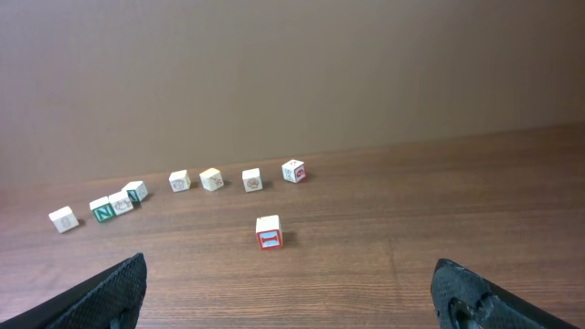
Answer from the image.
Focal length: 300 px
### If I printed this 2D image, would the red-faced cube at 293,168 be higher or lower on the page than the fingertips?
higher

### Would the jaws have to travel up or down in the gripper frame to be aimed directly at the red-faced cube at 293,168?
down

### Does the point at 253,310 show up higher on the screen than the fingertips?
no

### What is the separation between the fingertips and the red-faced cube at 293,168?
around 0.424 m

